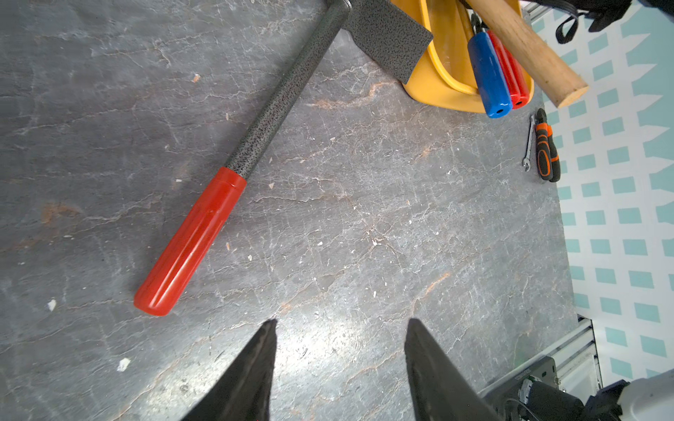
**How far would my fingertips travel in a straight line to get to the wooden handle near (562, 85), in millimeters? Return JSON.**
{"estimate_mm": 267}

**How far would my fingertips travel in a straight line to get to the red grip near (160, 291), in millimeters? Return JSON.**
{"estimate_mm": 145}

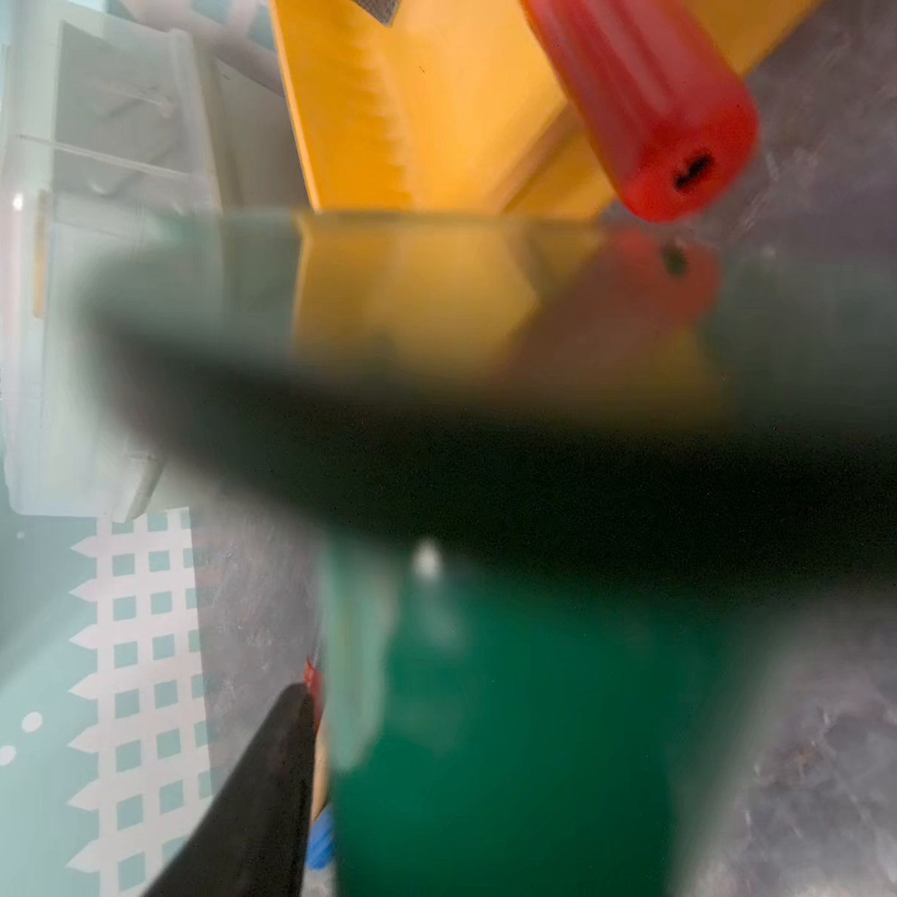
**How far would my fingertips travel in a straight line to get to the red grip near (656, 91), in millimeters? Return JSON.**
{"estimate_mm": 123}

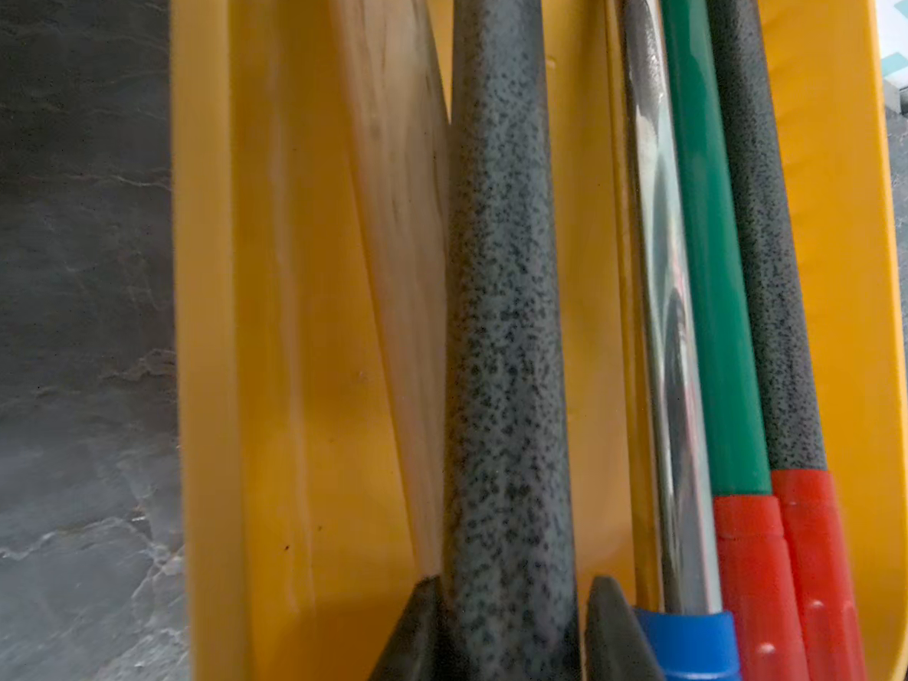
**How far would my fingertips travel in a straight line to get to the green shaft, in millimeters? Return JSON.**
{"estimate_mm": 122}

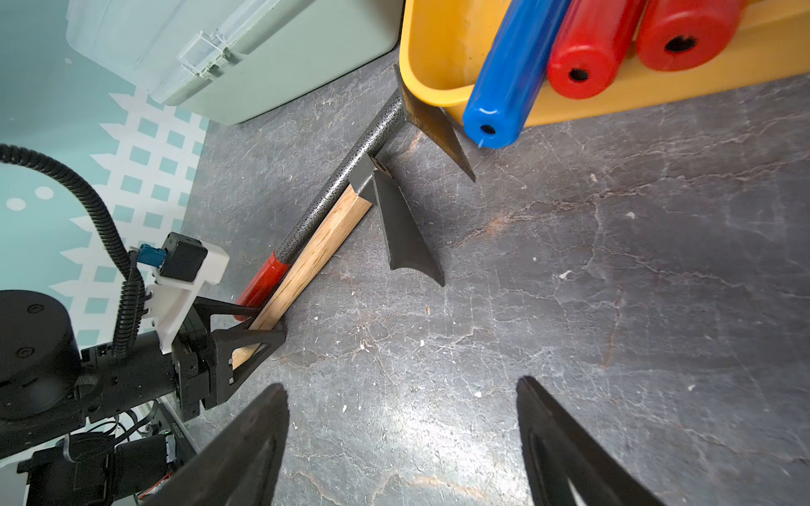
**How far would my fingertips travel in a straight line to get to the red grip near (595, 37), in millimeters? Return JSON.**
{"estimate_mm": 138}

